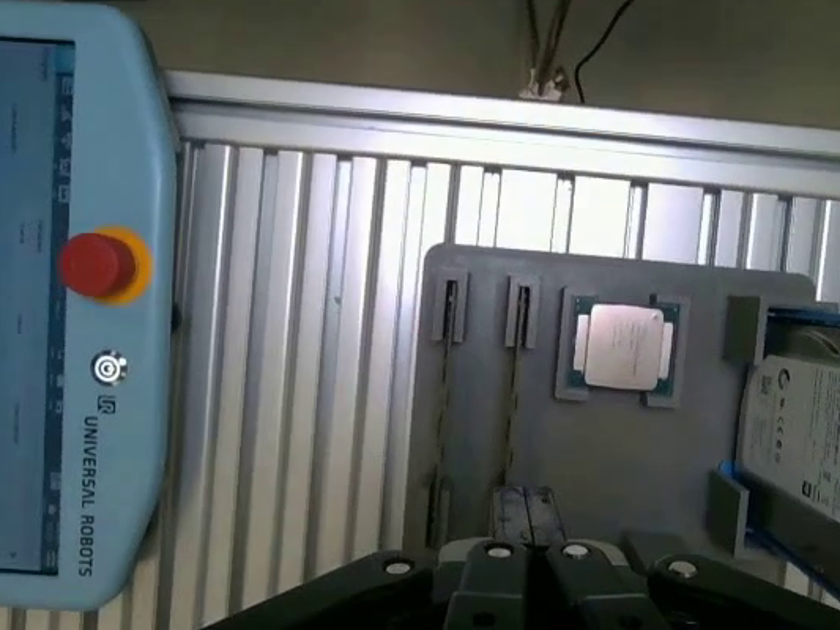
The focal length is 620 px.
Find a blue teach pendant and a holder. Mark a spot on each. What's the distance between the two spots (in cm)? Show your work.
Blue teach pendant: at (48, 309), depth ≈ 30.1 cm
Holder: at (629, 466), depth ≈ 33.1 cm
Gap in the image plane ≈ 30.4 cm
Depth gap = 33.1 - 30.1 = 3.0 cm
Distance = √(gap in the image plane² + depth gap²) = √(30.4² + 3.0²) = 30.5 cm
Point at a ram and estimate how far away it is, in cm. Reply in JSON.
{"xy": [514, 410], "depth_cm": 32.6}
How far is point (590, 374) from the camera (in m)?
0.315
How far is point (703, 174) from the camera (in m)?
0.336
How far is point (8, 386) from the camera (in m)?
0.305
